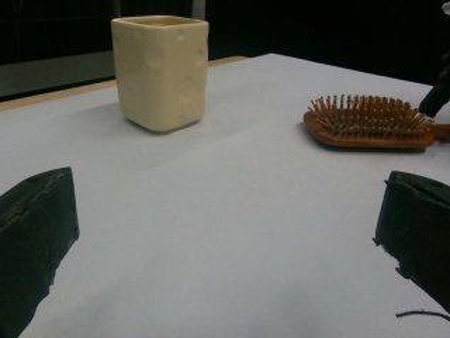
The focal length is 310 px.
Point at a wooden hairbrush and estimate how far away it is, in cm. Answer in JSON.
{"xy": [363, 121], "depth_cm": 32.0}
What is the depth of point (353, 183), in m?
0.266
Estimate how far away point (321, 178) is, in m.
0.274
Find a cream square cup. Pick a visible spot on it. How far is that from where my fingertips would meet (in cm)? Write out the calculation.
Where the fingertips would meet: pixel (226, 186), depth ≈ 11.2 cm
Cream square cup: pixel (159, 41), depth ≈ 28.4 cm
Ahead = object depth − fingertip depth = 28.4 − 11.2 = 17.2 cm
Right of the fingertips ≈ -4.6 cm
Down from the fingertips ≈ -12.5 cm
Straight-line distance = √(ahead² + right² + down²) = √(17.2² + (-4.6)² + (-12.5)²) = 21.8 cm
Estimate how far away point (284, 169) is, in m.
0.284
